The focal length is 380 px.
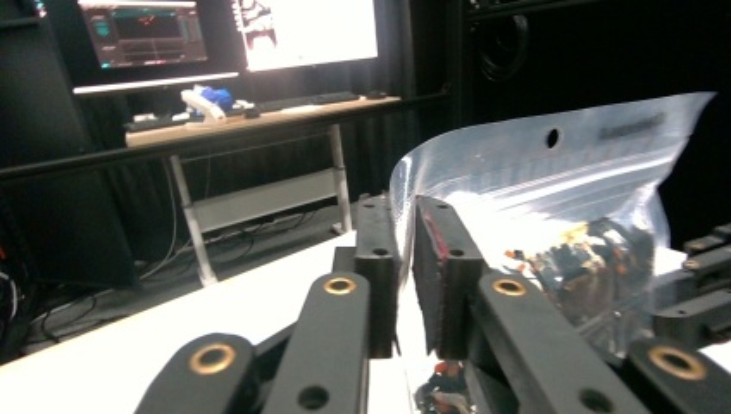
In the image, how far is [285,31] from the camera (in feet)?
5.19

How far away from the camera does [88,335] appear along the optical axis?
0.43 m

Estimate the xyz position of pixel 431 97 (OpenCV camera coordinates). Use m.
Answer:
(0.258, -0.430, 1.463)

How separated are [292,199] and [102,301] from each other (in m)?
0.96

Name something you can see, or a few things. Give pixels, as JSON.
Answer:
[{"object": "thin bag", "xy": [561, 173]}]

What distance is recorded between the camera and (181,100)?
1.49 meters

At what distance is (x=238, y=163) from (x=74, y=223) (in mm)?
681

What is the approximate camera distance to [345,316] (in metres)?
0.06

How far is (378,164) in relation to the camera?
240.8 cm

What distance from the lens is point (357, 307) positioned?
65mm

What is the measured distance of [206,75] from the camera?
1475 millimetres

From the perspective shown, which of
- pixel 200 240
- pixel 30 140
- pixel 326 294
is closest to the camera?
pixel 326 294

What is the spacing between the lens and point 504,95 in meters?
1.48

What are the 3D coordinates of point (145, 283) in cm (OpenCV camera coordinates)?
(-104.5, 36.2, 176.5)

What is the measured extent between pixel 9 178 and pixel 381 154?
1821 millimetres

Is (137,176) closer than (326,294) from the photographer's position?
No

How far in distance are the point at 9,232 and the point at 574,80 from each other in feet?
7.13

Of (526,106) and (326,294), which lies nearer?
(326,294)
